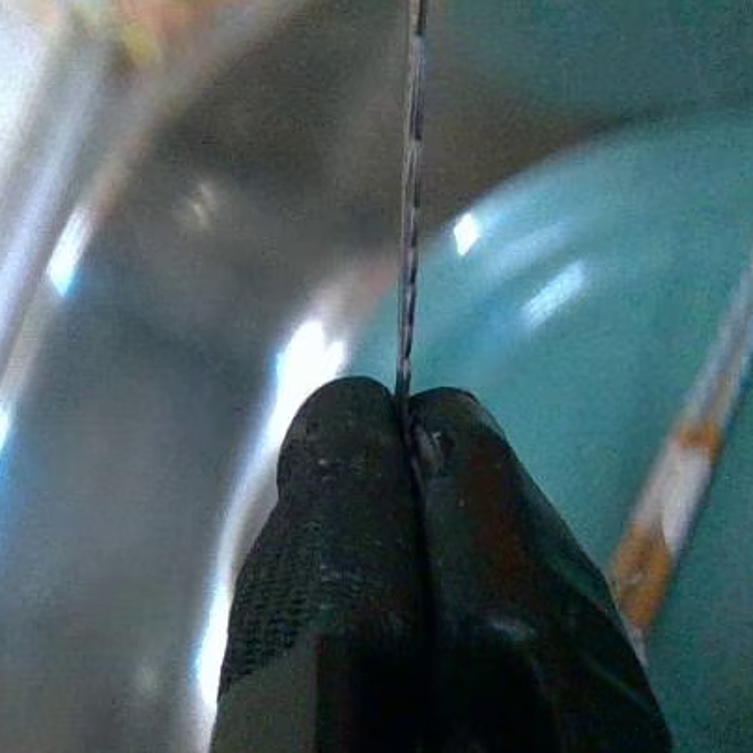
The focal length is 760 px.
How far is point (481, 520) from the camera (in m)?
0.067
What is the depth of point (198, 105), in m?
0.331
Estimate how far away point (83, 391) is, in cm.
36.3
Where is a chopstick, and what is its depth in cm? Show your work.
Location: (699, 440)
Opposite edges: (669, 430), (719, 450)
Apparent size = √((719 − 669)² + (450 − 430)²) = 54 px
True size ≈ 1.4 cm
Distance = focal length × true size ÷ apparent size = 760 × 1.4 ÷ 54 = 19.7 cm
